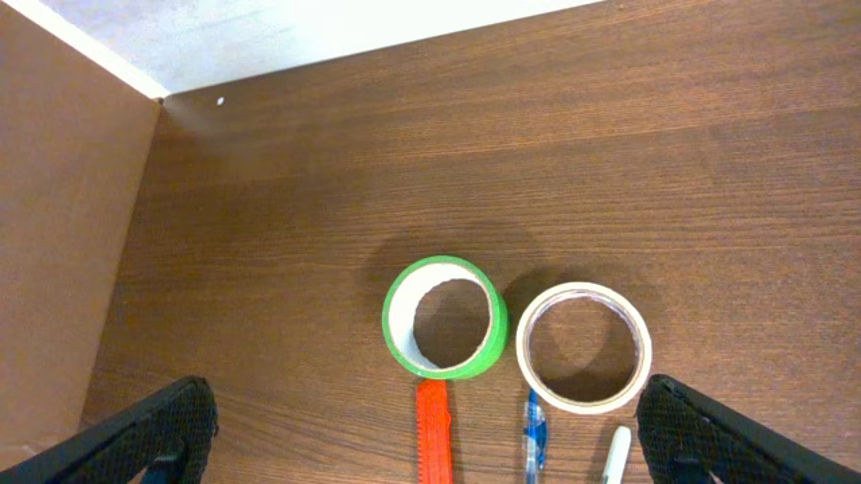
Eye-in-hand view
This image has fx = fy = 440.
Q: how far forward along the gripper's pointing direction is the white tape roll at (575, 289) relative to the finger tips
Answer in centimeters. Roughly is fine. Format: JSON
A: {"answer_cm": 21}
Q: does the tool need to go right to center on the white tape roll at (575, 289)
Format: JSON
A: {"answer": true}
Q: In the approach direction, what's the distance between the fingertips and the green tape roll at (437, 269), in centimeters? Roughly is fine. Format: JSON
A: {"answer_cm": 23}
